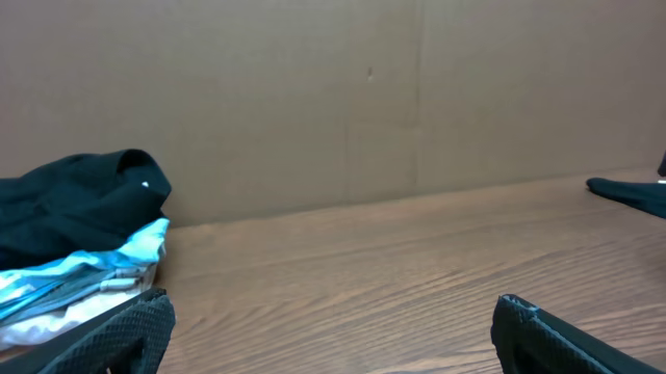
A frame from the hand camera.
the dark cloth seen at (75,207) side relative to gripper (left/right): left
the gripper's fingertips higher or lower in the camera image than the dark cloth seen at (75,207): lower
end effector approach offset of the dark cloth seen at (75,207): 26.5 cm
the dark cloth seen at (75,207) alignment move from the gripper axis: left: 29.8 cm, then down: 11.7 cm
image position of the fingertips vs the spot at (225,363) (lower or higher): higher
